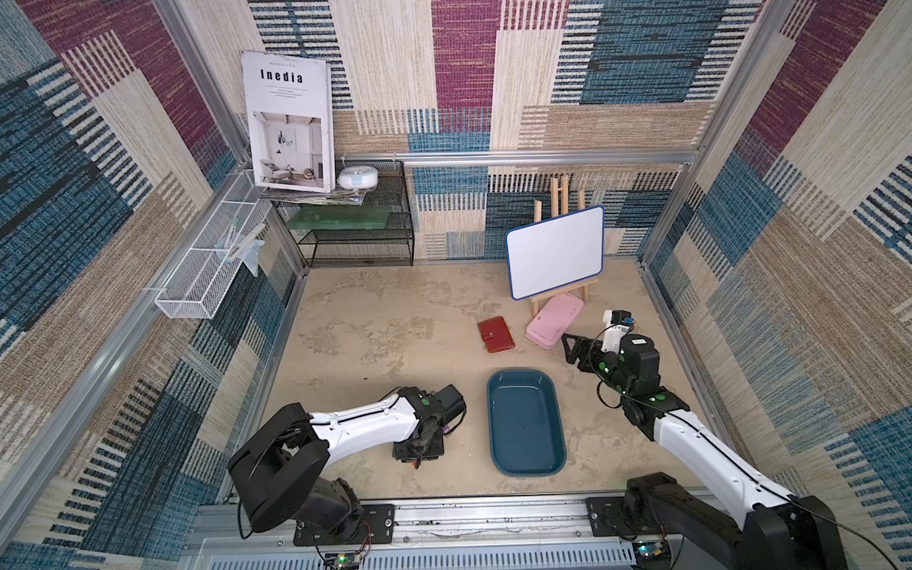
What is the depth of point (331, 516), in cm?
60.5
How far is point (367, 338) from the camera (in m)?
1.048
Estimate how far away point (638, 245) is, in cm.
124.2
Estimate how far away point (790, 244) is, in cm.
72.0
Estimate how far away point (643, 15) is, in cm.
73.6
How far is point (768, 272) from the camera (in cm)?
77.4
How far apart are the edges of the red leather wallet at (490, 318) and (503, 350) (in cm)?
10.4
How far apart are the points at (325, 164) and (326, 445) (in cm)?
63.4
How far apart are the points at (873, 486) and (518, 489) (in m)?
0.595
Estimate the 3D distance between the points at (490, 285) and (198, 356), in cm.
79.1
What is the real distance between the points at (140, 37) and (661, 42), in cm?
102.0
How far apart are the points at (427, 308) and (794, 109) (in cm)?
96.1
